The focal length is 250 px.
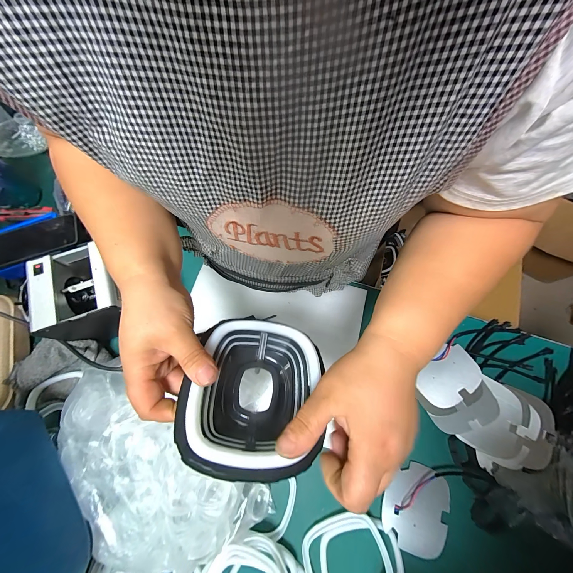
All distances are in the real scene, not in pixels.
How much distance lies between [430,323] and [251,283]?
0.249m

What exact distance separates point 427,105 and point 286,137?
0.280 ft

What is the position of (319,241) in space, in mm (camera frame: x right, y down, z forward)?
(31, -42, 237)

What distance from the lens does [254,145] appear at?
17.1 centimetres

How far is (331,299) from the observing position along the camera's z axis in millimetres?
531

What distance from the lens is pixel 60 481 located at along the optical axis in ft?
1.061

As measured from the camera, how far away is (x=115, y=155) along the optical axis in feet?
0.624

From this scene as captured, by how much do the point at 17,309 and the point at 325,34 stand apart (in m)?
0.669

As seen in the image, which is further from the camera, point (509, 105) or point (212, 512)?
point (212, 512)

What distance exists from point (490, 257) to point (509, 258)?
0.053 feet

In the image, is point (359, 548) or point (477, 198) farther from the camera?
point (359, 548)

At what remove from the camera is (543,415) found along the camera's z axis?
0.439 m

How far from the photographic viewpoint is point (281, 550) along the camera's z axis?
39.7 cm

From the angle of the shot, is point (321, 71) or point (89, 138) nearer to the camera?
point (321, 71)

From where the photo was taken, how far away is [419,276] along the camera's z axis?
24.9 centimetres

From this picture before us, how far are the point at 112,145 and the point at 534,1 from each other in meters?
0.249

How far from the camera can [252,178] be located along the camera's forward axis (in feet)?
0.625

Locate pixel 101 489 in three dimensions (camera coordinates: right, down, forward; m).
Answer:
(-0.223, 0.245, 0.304)

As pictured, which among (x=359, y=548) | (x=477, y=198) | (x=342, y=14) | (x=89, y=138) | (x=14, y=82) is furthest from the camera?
(x=359, y=548)

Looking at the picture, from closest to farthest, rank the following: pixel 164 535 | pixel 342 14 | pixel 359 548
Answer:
pixel 342 14, pixel 164 535, pixel 359 548

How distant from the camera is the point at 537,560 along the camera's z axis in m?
0.394

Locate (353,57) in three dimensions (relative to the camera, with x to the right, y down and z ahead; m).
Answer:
(0.036, -0.123, 0.136)

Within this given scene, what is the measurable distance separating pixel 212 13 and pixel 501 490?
70.2cm
